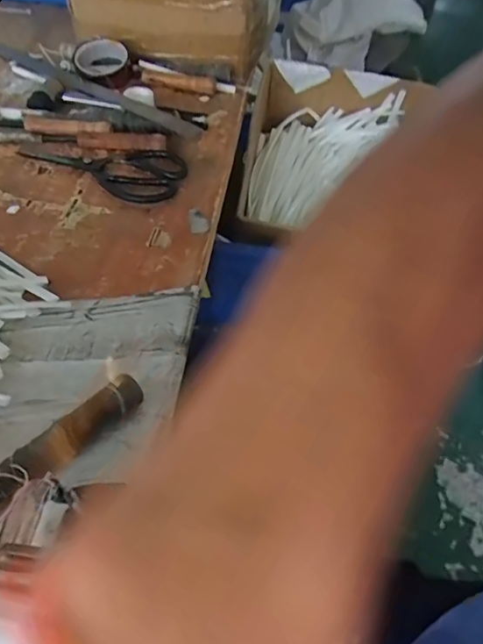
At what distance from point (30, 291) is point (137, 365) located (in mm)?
145

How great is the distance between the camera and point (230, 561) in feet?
0.299

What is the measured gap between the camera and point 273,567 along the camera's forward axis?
0.301 ft

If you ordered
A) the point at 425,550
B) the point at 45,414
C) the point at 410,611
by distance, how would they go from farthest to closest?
the point at 425,550, the point at 410,611, the point at 45,414

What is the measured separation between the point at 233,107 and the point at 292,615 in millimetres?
885

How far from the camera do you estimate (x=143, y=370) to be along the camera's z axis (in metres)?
0.450

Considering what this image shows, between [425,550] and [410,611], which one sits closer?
[410,611]

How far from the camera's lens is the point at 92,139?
0.717 meters

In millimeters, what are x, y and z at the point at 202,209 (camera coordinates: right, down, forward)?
(-51, -145, 632)

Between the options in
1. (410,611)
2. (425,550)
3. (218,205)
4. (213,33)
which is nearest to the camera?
(410,611)

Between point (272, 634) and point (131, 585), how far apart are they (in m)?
0.027

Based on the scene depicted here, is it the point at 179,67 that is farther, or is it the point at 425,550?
the point at 425,550

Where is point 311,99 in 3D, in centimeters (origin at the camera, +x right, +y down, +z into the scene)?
(14.2, -44.9, 99.6)

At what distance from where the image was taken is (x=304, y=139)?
3.178ft

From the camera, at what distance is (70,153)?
0.704 metres

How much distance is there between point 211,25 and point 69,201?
49.0 cm

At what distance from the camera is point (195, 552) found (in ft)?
0.304

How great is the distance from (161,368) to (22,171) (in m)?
0.401

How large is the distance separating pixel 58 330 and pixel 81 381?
0.224 ft

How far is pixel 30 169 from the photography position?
676 mm

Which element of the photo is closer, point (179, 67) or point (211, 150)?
point (211, 150)

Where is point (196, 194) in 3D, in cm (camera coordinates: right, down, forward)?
(-5.9, -16.9, 65.2)

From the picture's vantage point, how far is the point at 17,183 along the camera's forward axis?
2.139ft
